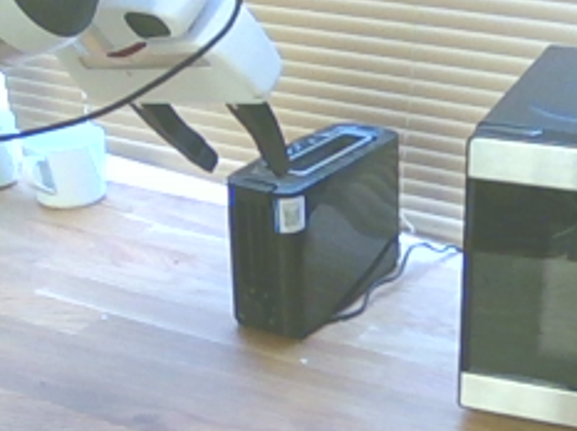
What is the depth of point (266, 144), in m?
0.787
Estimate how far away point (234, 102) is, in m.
0.750
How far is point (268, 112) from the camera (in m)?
0.776
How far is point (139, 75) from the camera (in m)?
0.754
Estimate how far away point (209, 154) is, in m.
0.860
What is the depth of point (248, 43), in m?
0.691
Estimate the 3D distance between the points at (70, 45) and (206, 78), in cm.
12.1
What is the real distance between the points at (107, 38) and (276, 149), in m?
0.162
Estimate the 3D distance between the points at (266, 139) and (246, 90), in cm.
6.9
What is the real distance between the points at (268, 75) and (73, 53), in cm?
17.3
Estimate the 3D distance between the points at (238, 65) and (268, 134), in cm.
9.9
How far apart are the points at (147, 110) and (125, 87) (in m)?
0.035
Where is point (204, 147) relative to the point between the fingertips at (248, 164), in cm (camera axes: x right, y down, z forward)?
-4.0, -1.7, 0.8
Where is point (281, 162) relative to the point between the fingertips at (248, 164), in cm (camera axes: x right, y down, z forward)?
3.3, 0.5, -3.9
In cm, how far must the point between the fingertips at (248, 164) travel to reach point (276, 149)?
5.9
